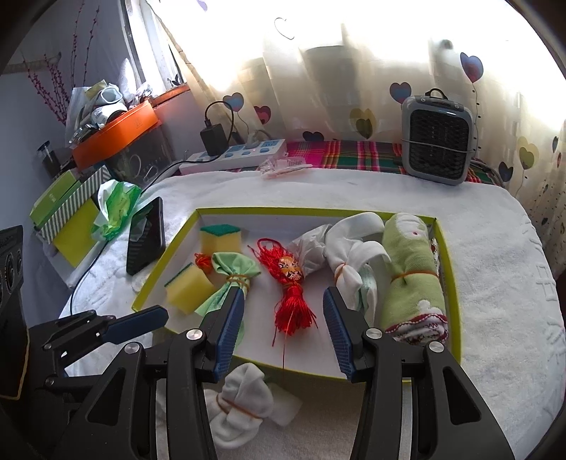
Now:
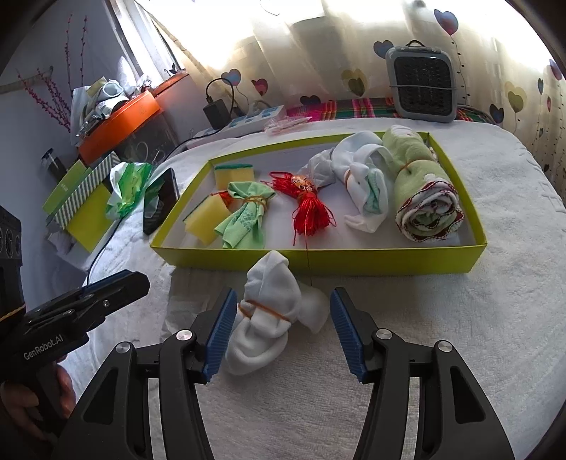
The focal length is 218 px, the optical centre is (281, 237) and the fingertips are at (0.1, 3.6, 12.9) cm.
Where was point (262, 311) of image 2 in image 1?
[237, 411]
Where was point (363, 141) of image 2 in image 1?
[363, 226]
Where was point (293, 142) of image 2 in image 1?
[286, 209]
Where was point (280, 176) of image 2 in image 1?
[268, 249]
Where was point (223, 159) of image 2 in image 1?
[211, 211]
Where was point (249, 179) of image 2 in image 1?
[236, 249]
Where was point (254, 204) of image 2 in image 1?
[237, 285]
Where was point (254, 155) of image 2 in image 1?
[245, 214]
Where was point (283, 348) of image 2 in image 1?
[254, 436]
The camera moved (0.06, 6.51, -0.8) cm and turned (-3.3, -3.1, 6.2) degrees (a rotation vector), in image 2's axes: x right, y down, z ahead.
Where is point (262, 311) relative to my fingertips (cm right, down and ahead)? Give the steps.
In image 1: (237, 411)
Lens distortion: too large to triangulate
Depth: about 12.0 cm
Right of the camera = (x - centre x) * depth / focal length = (262 - 281) * 12.0 / 218 = -1.0 cm
Down from the camera = (y - centre y) * depth / focal length = (311 - 237) * 12.0 / 218 = 4.1 cm
Offset = (right, down, depth) - fingertips = (-1.0, 4.1, 12.0) - (0.1, 3.6, 12.9) = (-1.1, 0.5, -0.9) cm
Between the fingers? yes
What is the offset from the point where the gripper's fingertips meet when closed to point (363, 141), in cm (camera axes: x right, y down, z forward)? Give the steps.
In image 1: (363, 226)
Lens distortion: too large to triangulate
Depth: about 18.8 cm
Right of the camera: about 8.1 cm
Down from the camera: about -9.5 cm
Offset = (right, down, depth) - fingertips = (8.1, -9.5, 18.8) - (0.1, 3.6, 12.9) = (8.0, -13.1, 5.9) cm
Between the fingers? no
